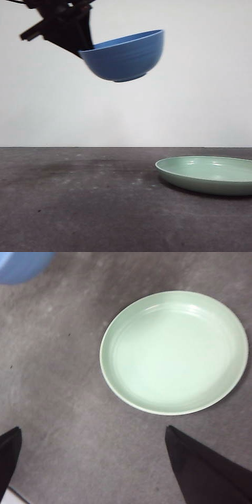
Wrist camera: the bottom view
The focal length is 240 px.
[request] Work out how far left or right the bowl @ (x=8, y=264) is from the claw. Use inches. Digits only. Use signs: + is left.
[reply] +3.6
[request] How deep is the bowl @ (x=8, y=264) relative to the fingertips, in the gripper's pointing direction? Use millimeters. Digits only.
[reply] 177
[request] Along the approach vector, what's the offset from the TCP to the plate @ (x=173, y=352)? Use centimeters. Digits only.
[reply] 24.2
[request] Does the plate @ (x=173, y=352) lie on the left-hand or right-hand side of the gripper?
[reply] right
